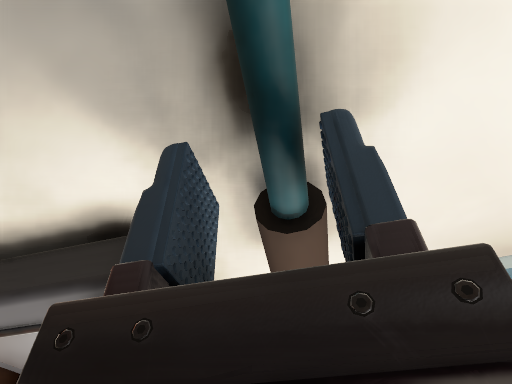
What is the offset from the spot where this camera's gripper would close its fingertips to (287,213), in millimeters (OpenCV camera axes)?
(11, 20, 14)

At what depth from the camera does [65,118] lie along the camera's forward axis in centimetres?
13.6

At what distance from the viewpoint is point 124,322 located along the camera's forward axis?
0.069 m

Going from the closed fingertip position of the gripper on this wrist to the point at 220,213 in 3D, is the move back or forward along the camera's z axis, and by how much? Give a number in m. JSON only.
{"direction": "forward", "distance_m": 0.053}

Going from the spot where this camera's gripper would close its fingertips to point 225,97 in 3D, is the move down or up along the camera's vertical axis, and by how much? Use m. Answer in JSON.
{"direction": "up", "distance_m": 0.027}

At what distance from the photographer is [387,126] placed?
14.4 cm

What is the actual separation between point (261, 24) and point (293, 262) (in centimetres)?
10.6

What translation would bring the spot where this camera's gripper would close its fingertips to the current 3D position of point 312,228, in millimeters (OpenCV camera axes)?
(22, 27, 14)

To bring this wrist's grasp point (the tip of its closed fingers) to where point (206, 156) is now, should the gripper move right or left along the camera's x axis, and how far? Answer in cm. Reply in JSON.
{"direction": "left", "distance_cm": 2.6}

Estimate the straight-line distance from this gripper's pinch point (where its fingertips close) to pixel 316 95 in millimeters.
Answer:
35

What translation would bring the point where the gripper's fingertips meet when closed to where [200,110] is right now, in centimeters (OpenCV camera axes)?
(-2.5, -2.3, 0.4)

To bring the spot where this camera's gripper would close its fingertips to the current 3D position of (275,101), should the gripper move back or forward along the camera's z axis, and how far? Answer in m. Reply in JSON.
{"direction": "back", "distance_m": 0.024}

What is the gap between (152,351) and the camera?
6.3cm

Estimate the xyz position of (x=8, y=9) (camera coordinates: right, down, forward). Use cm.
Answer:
(-7.9, -5.8, 10.6)

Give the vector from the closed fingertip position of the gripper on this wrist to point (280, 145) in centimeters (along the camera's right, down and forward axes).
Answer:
(0.6, -0.6, -1.2)

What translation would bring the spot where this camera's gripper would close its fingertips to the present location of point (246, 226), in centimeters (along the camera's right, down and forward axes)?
(-0.8, 3.1, 6.2)

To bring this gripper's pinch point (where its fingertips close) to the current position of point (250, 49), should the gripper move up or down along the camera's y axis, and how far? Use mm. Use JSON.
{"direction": "up", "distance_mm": 31}

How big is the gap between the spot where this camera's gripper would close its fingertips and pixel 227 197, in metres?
0.049
